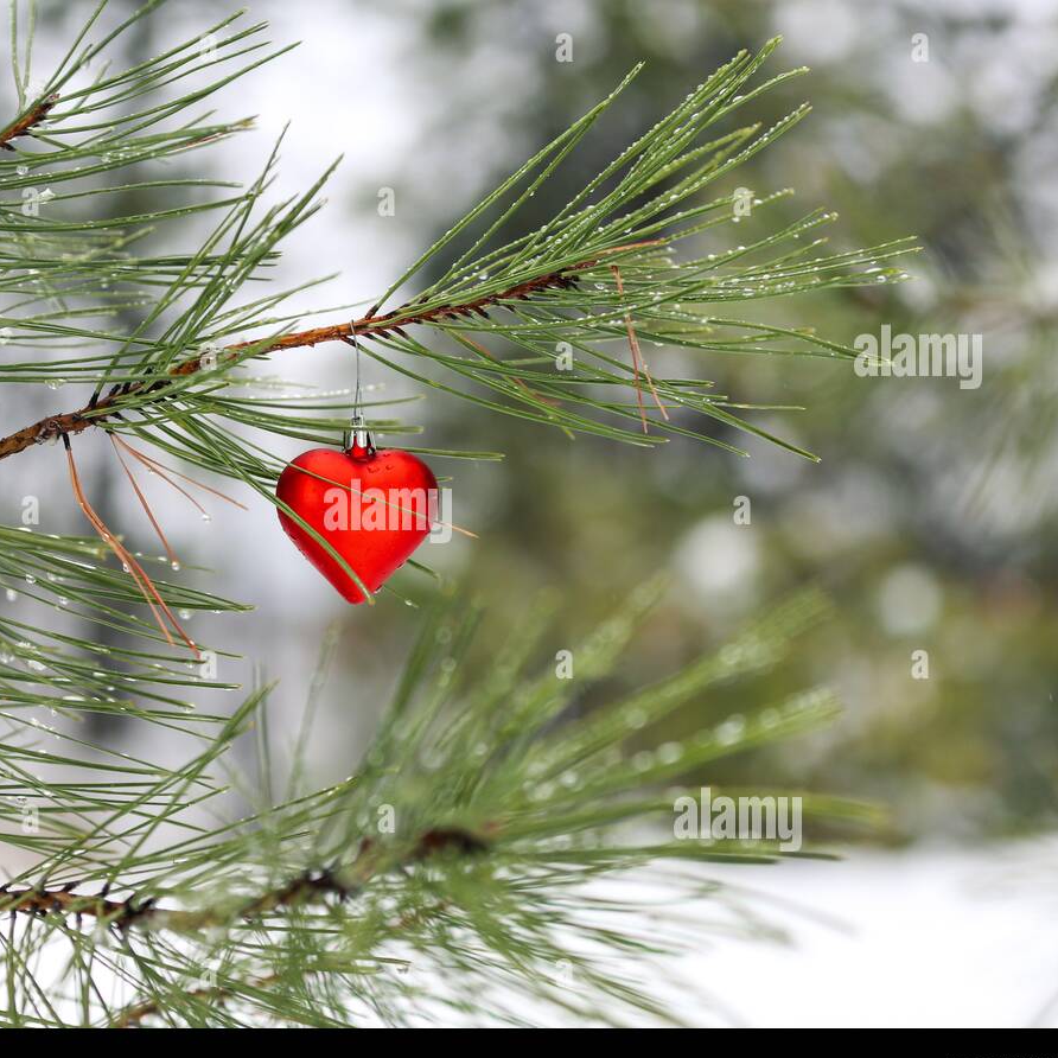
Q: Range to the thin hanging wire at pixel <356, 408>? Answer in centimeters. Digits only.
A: 65.2
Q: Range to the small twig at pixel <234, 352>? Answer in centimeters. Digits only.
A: 62.5
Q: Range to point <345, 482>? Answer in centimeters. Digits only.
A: 64.1
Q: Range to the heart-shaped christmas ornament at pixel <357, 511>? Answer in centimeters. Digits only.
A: 63.6
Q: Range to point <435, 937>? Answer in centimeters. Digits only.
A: 57.2
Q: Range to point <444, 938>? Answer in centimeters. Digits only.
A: 57.3
